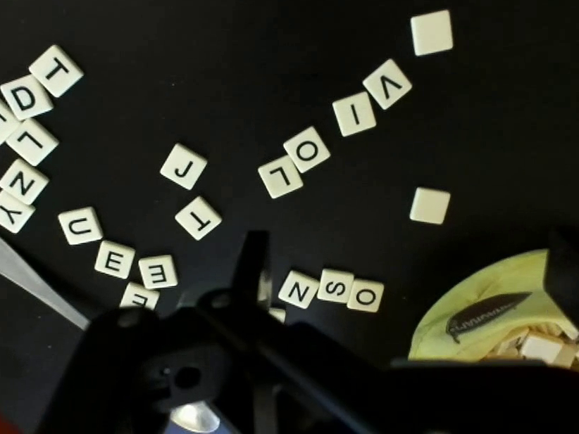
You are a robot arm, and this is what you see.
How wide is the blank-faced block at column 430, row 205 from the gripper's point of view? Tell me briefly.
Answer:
About 20 millimeters.
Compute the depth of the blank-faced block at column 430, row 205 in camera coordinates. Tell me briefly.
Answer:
The depth is 289 millimeters.
